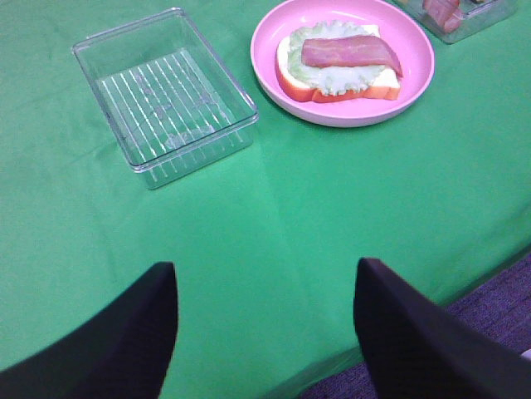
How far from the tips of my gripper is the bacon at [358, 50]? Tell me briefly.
The gap between the jaw tips and the bacon at [358, 50] is about 407 millimeters.
